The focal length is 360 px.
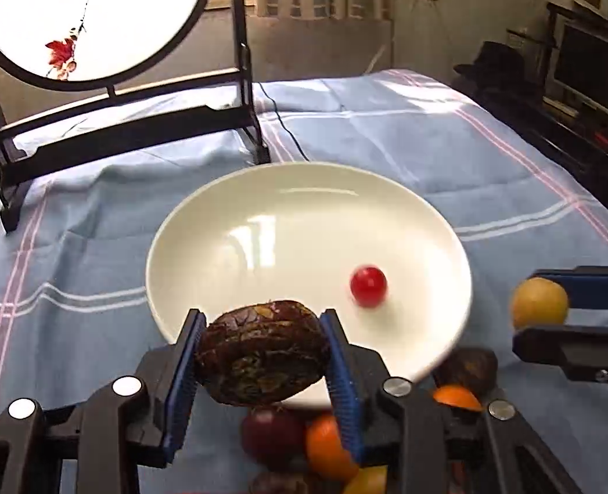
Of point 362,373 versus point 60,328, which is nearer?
point 362,373

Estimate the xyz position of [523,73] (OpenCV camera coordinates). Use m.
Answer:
(0.826, -0.610, 1.012)

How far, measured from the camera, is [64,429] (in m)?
0.060

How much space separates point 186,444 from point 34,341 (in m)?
0.145

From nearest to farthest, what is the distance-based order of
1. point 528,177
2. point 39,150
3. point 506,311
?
point 506,311
point 39,150
point 528,177

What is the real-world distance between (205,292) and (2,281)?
0.225m

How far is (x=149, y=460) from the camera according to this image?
0.063m

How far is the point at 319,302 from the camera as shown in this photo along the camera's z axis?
27.3 centimetres

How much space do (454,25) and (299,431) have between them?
1.469 metres

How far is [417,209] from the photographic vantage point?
1.072 ft

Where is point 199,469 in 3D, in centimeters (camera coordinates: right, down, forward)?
(-5.8, 13.4, 17.7)

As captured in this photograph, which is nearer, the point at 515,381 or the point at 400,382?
the point at 400,382

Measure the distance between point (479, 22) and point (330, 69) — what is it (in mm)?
707

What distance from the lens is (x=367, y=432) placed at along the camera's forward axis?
7.2 cm

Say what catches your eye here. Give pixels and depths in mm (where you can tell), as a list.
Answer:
- monitor (597, 65)
- dark wrinkled passion fruit (263, 358): 92 mm
- white plate (208, 233): 314 mm

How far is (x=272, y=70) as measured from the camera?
3.539 feet

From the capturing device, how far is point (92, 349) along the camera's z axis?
0.752ft

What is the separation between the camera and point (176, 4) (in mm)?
328
